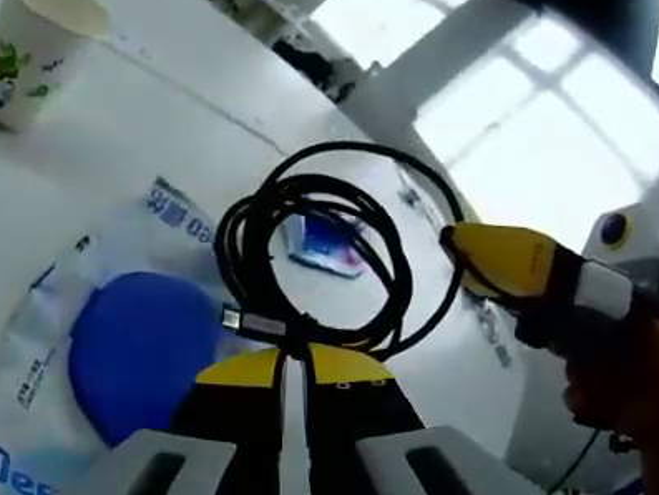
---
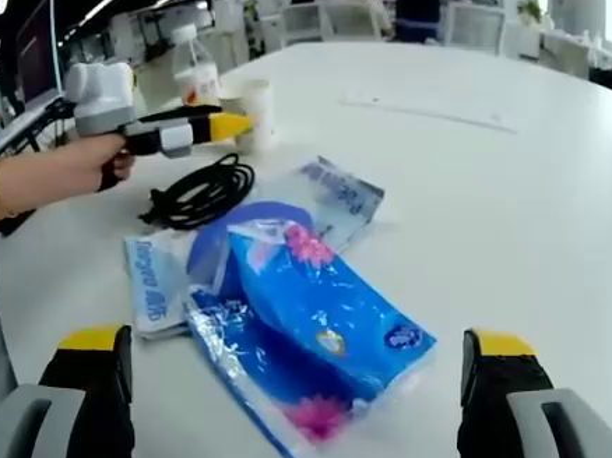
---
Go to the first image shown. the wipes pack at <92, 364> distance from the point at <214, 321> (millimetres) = 84
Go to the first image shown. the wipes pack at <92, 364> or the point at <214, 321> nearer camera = wipes pack at <92, 364>
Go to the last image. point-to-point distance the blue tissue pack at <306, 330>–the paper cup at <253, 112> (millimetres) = 260
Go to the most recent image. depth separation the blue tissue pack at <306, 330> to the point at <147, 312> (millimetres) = 39
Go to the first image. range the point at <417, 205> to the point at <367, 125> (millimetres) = 512
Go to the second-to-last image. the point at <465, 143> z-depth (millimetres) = 2450
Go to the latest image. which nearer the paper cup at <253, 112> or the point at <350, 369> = point at <350, 369>
